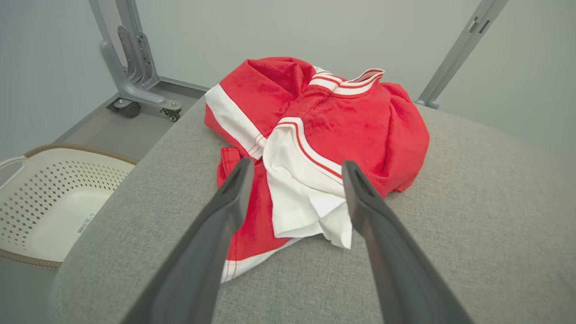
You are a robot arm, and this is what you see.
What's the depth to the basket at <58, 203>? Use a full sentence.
Measured from the camera, the basket at <58, 203> is 513 mm away.

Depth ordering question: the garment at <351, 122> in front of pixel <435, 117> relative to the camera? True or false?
true

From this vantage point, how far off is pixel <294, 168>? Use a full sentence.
The range from the camera to pixel <294, 168> is 210 mm.

